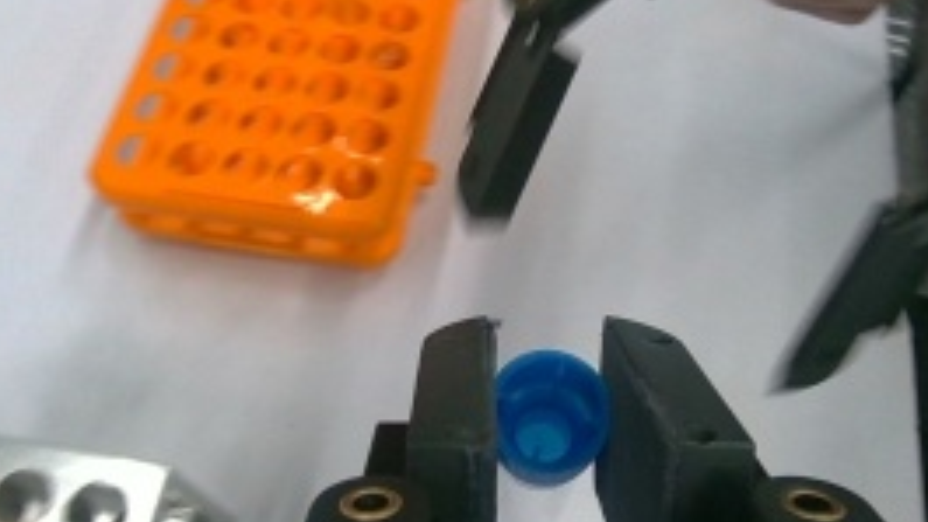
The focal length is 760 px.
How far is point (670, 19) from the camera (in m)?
0.408
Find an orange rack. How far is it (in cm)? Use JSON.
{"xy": [257, 159], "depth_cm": 30.7}
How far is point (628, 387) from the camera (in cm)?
8.8
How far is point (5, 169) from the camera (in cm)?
35.5
